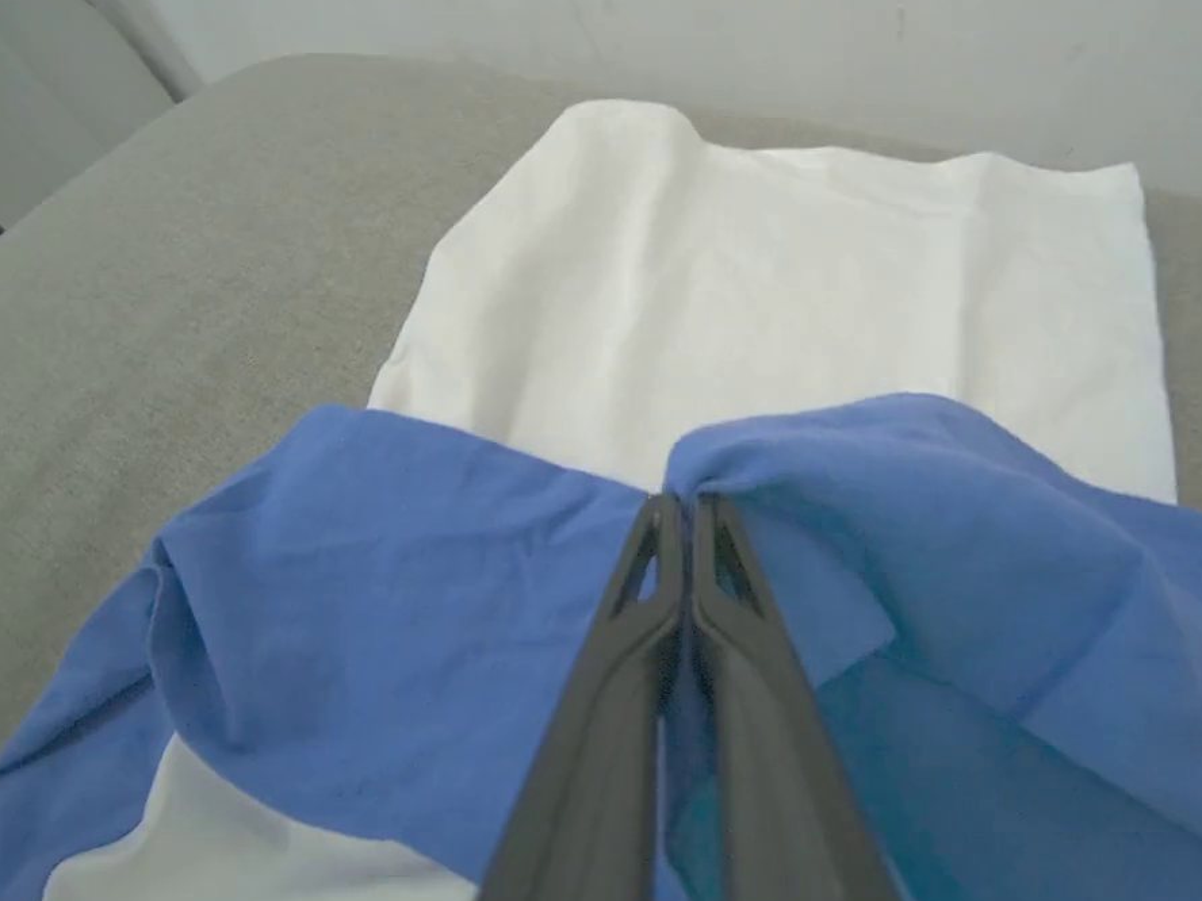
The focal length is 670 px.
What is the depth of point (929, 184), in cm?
30.7
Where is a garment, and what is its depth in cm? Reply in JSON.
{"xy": [1044, 625], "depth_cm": 13.6}
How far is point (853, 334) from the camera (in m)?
0.250
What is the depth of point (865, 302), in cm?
26.1
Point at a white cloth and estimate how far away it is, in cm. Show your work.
Location: (682, 284)
Edge pixels: (428, 267), (1161, 363)
Size in the image = √((1161 − 428)² + (363 − 267)²) = 739 px
Real size ≈ 27.9 cm
Depth = focal length × real size ÷ size in the image = 670 × 27.9 ÷ 739 = 25.3 cm
